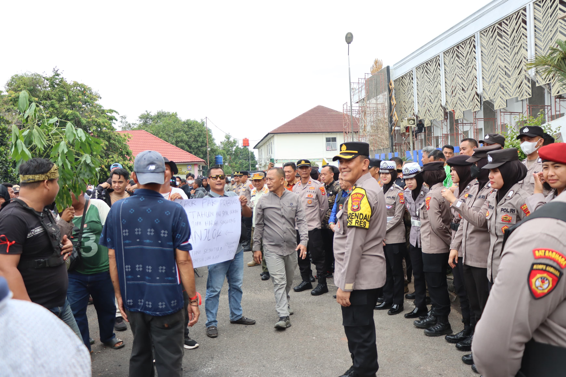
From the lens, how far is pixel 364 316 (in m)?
3.54

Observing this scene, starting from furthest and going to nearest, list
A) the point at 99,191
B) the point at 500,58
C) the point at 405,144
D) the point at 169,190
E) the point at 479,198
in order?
the point at 405,144
the point at 500,58
the point at 99,191
the point at 169,190
the point at 479,198

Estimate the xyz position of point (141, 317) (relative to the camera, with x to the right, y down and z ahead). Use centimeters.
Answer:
(-111, 101, 305)

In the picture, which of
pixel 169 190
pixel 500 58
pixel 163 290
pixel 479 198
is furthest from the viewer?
pixel 500 58

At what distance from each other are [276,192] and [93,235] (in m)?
2.50

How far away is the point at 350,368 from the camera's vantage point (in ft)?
12.6

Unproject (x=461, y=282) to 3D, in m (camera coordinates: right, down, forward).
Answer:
(2.15, 1.13, 4.67)

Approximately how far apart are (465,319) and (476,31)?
15727mm

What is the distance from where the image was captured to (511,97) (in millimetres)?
14531

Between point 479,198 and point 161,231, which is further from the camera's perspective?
point 479,198

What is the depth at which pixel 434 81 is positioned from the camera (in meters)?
19.9

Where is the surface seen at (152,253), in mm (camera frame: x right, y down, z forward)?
(-1009, 501, 3014)

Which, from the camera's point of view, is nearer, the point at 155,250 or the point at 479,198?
the point at 155,250

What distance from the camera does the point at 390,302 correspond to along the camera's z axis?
609 centimetres

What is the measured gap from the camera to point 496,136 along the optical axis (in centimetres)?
588

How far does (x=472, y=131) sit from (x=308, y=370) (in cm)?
1703

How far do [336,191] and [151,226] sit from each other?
545cm

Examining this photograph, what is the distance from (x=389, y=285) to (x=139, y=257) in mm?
4246

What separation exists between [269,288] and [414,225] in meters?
3.15

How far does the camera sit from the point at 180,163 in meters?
36.1

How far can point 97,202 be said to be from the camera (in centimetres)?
473

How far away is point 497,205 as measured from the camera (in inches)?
151

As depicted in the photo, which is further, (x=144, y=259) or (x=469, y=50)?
(x=469, y=50)
